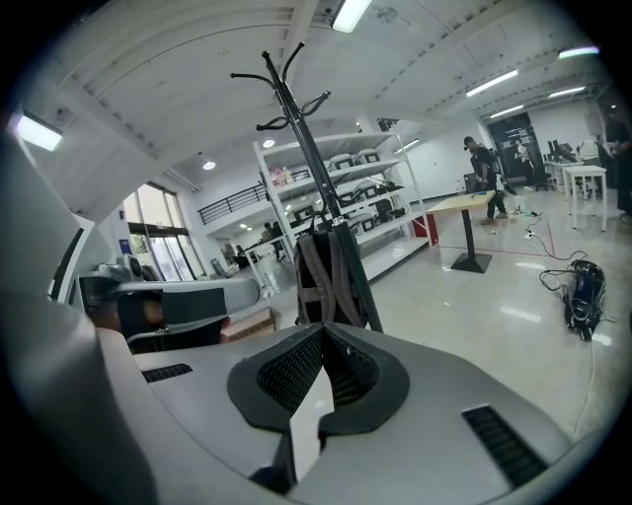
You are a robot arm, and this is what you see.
What is the depth value of the surface at (385, 249)? Tell me briefly.
Maybe 2.36 m.
Estimate how far from the lens the surface at (223, 136) is. Answer in a sentence.
The camera is 1.74 m from the surface at (223, 136).
Give me the depth of the surface at (305, 210). Answer in a sentence.
It's roughly 1.67 m from the lens.
quick check: the surface at (295, 227) or the surface at (364, 131) closer to cam? Tell me briefly.
The surface at (295, 227), by the look of it.
Tell me how far into the scene the surface at (390, 303) sits, measured from the camera. Tell me briefly.
Estimated at 1.40 m.
Check whether the distance from the camera to the surface at (367, 259) is below 5.5 m.
Yes.
If I drew a straight line from the surface at (223, 136) to the surface at (364, 131), how long would it be? Tell me briefly.
Around 2.40 m.
Straight-line distance, the surface at (367, 259) to the surface at (305, 210)? Tell me briefly.
~1.20 m
